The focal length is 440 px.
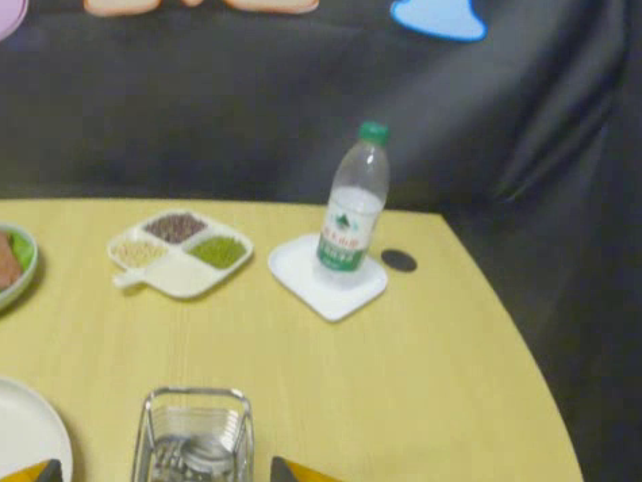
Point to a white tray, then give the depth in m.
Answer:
(180, 255), 0.547 m

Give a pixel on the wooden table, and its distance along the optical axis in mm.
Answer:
(384,428), 390 mm

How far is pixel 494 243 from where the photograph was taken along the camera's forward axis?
79.9 centimetres

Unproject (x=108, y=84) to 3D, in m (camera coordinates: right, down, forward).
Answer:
(-0.295, -0.283, 0.577)

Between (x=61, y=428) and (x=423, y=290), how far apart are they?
0.467 metres

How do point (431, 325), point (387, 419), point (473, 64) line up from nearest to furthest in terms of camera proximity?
point (387, 419) → point (431, 325) → point (473, 64)

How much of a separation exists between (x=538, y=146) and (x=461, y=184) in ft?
0.551

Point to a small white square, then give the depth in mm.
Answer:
(312,285), 545 mm

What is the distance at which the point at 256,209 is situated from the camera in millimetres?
701

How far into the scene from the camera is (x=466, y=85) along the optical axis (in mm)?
634

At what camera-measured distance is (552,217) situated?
2.394ft

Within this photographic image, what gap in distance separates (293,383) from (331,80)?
0.482 m

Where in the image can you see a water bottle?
[353, 207]

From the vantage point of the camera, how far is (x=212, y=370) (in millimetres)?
414

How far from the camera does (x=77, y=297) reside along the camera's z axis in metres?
0.466

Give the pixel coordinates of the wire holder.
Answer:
(191, 458)

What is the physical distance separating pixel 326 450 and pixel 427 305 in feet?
0.874

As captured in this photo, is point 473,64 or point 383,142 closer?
point 383,142

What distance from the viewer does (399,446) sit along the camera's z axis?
0.374 m

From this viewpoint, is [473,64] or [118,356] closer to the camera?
[118,356]

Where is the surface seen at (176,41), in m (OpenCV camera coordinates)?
(-0.179, -0.336, 0.556)

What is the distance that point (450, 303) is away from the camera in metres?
0.570
